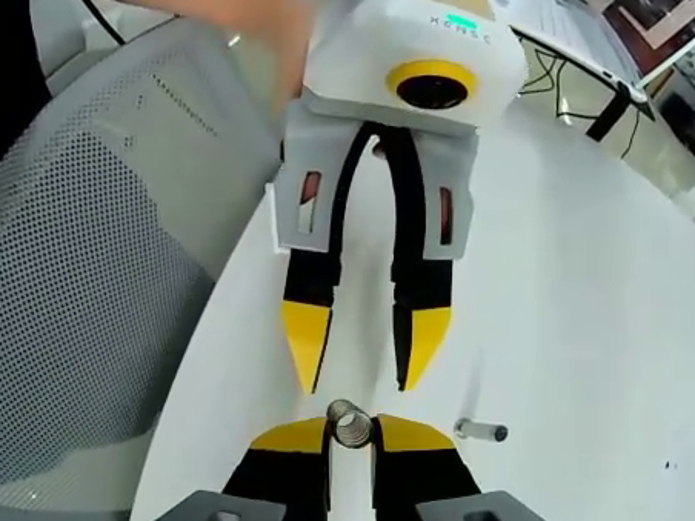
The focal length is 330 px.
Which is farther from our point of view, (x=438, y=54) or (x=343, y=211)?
(x=343, y=211)

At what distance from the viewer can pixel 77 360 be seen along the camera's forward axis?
6.24 inches

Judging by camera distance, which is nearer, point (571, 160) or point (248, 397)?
point (248, 397)

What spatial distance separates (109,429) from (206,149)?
0.797ft

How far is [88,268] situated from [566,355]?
0.401 metres

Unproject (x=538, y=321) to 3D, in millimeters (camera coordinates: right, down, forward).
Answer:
(179, 55, 262)

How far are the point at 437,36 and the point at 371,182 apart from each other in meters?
0.240

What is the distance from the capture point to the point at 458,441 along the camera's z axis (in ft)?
0.700

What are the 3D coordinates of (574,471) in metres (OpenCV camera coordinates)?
(0.217, 0.195, 0.202)

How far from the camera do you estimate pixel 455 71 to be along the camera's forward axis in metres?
0.074

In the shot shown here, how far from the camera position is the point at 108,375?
182 mm

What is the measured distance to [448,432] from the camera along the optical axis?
8.50 inches

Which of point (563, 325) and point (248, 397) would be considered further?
point (563, 325)

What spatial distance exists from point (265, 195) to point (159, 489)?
0.880ft

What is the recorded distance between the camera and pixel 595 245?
31.3 cm

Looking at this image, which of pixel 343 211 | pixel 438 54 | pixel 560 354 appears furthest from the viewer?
pixel 560 354

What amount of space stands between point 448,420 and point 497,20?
9.71 inches

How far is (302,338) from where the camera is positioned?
139mm

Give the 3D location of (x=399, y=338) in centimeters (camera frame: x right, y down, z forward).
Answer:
(2.6, 3.8, 15.6)

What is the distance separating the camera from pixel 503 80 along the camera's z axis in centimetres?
7.6

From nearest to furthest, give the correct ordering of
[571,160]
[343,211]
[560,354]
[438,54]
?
[438,54] < [343,211] < [560,354] < [571,160]

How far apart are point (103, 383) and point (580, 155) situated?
24.64 inches

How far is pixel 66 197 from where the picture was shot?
0.474 feet
